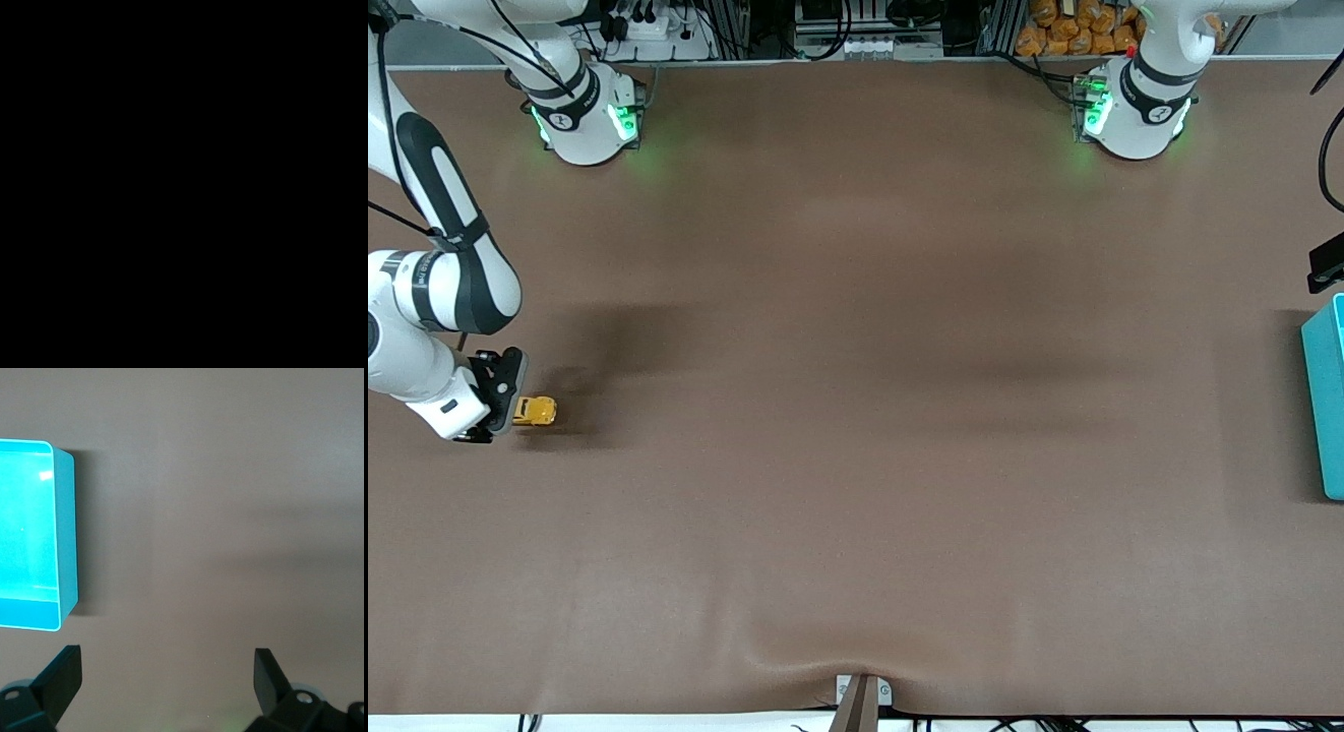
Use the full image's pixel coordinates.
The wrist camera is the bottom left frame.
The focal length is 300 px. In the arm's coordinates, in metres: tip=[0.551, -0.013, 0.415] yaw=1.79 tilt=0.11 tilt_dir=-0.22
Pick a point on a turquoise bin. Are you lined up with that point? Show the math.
Turquoise bin: at (67, 535)
Spot straight below the gripper: (191, 545)
Error right in the image ≈ -0.222 m
Error up in the image ≈ 0.029 m
Image right, in the arm's axes = (cos(yaw), sin(yaw)) = (cos(1.79), sin(1.79)) = (-0.217, 0.976)
Image up, in the arm's axes = (-sin(yaw), cos(yaw)) = (-0.976, -0.217)
Move = error right · image right + error up · image up = -0.222 · (-0.217, 0.976) + 0.029 · (-0.976, -0.217) = (0.020, -0.223) m
Target = tip + move = (0.551, -0.013) + (0.020, -0.223) = (0.571, -0.236) m
Distance to move = √(0.020² + (-0.223)²) = 0.224 m
Lined up (within 0.02 m)? 0.224 ≥ 0.02, so no
